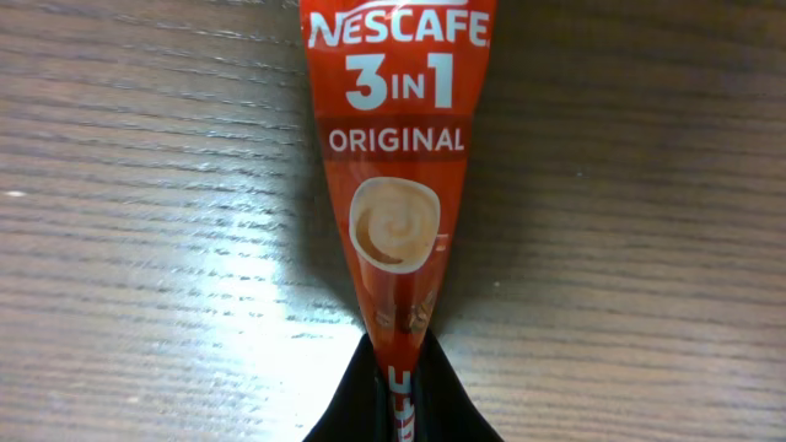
What three-part shift, in the hand's frame, reaches the packet?

Move 0.1cm to the right, 6.9cm up and 0.4cm back.

